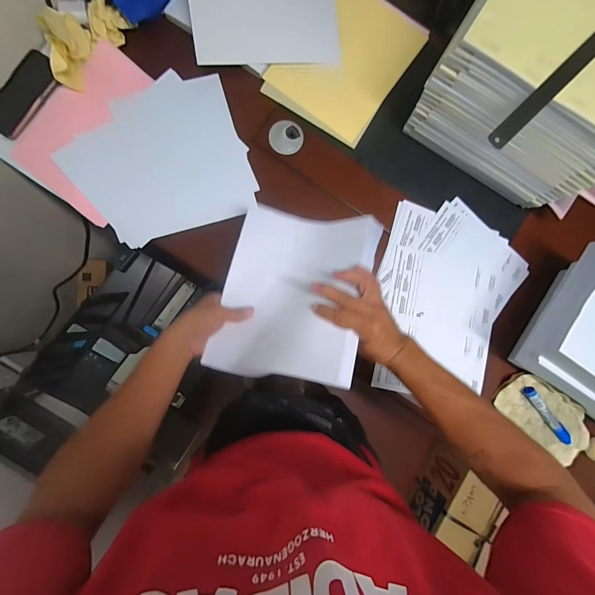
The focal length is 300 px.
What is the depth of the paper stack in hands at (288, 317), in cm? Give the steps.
Endpoints: (277, 209), (242, 377)
Actual span ≈ 27.3 cm
Span in pixels = sqrt((277 - 242)^2 + (377 - 209)^2) = 172 px
Depth = focal length * actual span / span in pixels = 300 * 27.3 / 172 = 47.6 cm
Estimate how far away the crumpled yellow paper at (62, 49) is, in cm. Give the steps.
Endpoints: (57, 10), (78, 91)
Actual span ≈ 14.6 cm
Span in pixels = sqrt((78 - 57)^2 + (91 - 10)^2) = 84 px
Depth = focal length * actual span / span in pixels = 300 * 14.6 / 84 = 52.1 cm
